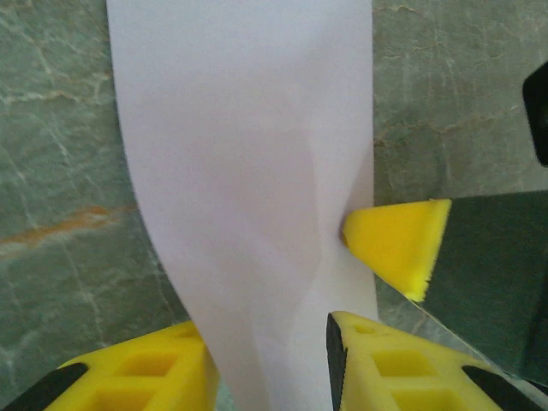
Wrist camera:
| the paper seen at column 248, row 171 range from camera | 11.0 cm |
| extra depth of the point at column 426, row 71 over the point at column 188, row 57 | 5.9 cm |
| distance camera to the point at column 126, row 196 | 9.2 cm |
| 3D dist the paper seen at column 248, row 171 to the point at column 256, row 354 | 6.3 cm |
